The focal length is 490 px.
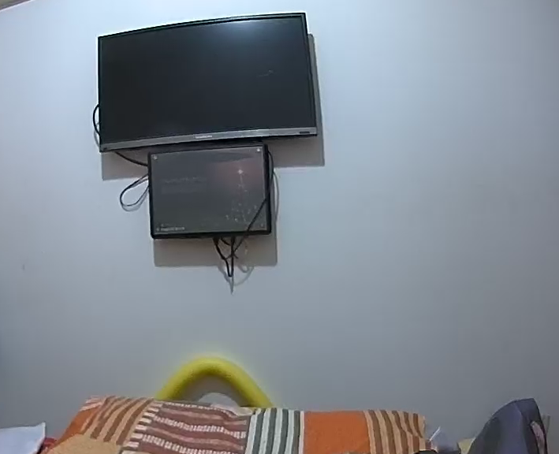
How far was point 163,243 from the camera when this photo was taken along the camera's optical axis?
5.329 feet

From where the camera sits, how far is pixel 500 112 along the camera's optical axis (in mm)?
1598

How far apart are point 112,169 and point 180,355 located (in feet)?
2.29

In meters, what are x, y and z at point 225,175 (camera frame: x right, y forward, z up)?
(-0.166, 1.546, 0.165)

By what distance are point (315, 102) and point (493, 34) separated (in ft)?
2.53

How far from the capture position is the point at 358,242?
5.254 ft

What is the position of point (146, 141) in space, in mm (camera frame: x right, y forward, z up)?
(-427, 1560, 291)

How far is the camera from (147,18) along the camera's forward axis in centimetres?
165.8

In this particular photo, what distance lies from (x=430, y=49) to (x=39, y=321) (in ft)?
5.70

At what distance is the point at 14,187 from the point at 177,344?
2.830 feet

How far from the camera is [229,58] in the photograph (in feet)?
5.13

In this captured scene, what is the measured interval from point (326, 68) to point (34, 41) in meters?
1.12

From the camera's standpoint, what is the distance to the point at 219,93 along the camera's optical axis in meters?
1.56

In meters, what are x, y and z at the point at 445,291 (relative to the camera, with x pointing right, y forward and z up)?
(0.566, 1.585, -0.196)

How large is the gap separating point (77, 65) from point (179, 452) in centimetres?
147.9

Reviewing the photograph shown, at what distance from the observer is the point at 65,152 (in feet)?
5.42

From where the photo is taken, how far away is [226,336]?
160.6 centimetres

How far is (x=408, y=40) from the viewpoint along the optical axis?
1621 mm
